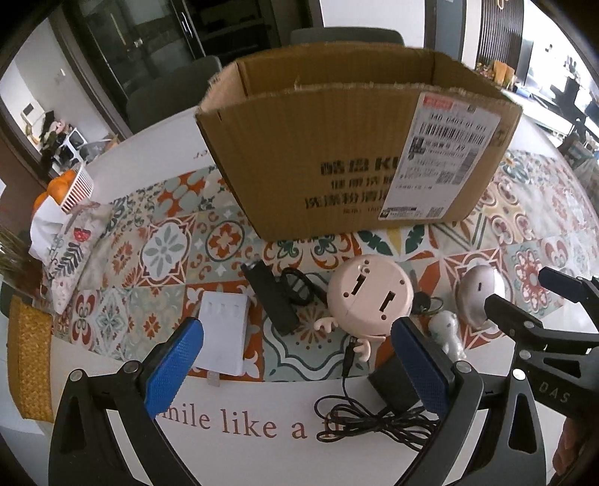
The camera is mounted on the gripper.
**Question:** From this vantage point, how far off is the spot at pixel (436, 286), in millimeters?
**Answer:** Its depth is about 192 mm.

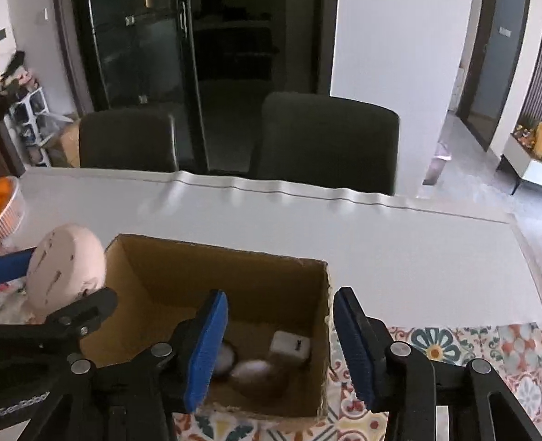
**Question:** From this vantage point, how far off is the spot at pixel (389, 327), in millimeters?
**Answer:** Its depth is about 362 mm.

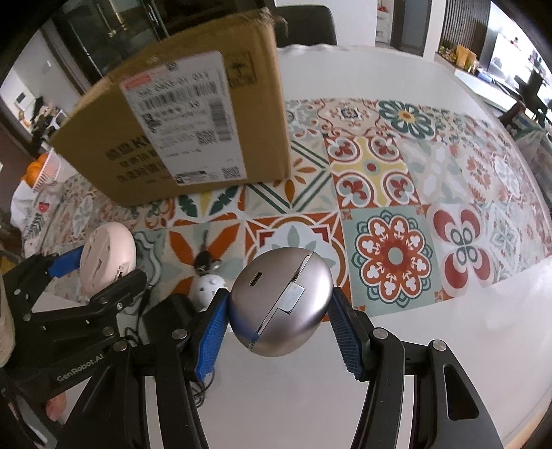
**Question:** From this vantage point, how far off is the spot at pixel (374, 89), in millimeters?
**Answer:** Its depth is about 267 mm.

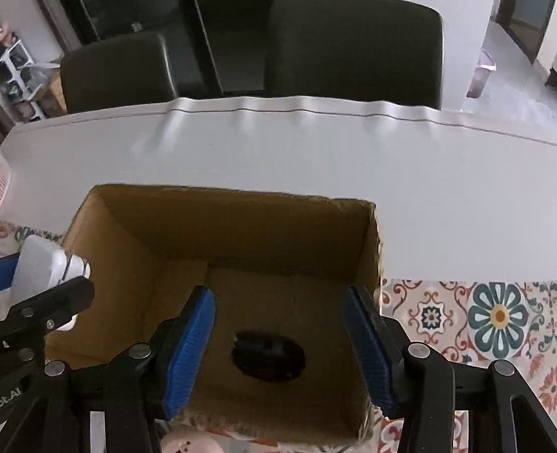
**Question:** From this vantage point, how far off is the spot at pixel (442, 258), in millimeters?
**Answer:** Its depth is about 320 mm.

